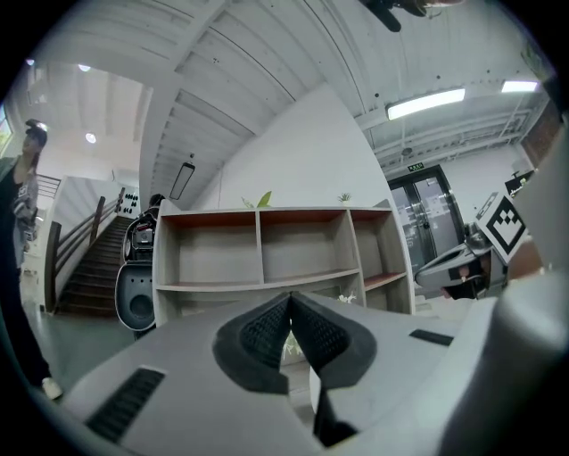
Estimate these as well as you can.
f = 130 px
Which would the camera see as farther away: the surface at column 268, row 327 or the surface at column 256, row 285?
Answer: surface at column 256, row 285
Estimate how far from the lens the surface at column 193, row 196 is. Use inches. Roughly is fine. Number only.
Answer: 109
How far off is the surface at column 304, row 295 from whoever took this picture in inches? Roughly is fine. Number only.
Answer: 4
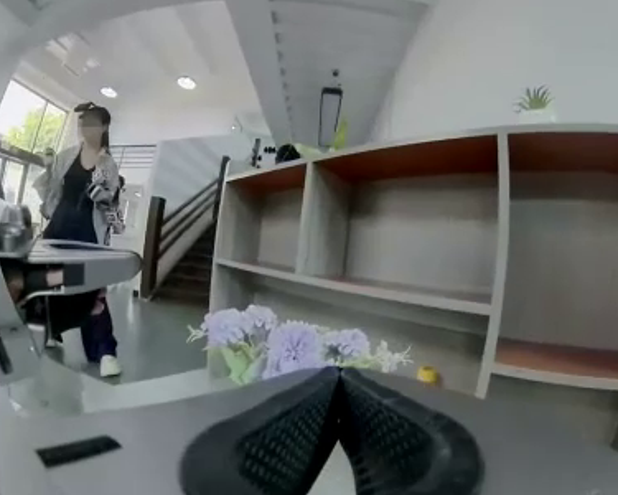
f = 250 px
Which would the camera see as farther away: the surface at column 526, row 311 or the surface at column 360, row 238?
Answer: surface at column 360, row 238
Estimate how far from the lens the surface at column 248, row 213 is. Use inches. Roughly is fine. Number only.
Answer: 27
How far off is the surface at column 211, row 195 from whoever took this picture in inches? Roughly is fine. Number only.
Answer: 177
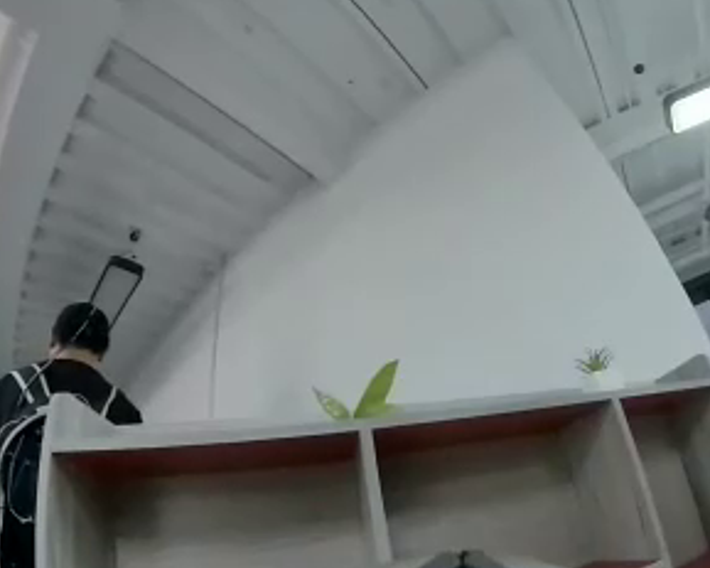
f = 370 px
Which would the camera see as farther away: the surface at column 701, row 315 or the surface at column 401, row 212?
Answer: surface at column 701, row 315
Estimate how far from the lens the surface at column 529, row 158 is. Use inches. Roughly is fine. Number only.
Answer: 41
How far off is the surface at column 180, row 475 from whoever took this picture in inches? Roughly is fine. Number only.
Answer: 15
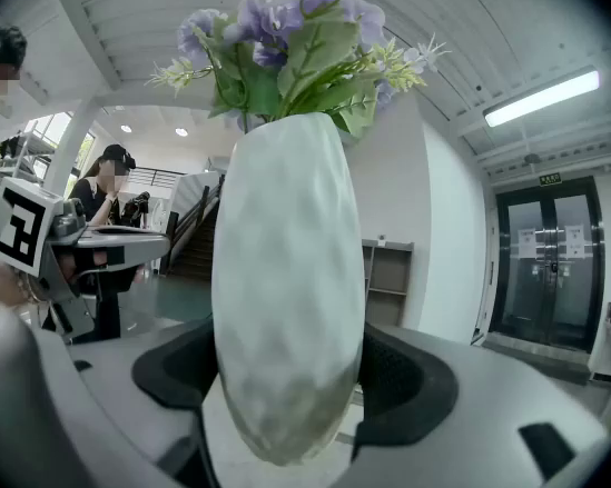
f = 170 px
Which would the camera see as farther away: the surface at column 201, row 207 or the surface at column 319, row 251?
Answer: surface at column 201, row 207
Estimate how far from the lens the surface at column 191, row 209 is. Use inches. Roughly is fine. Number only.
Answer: 148
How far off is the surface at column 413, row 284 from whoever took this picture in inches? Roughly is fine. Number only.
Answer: 41
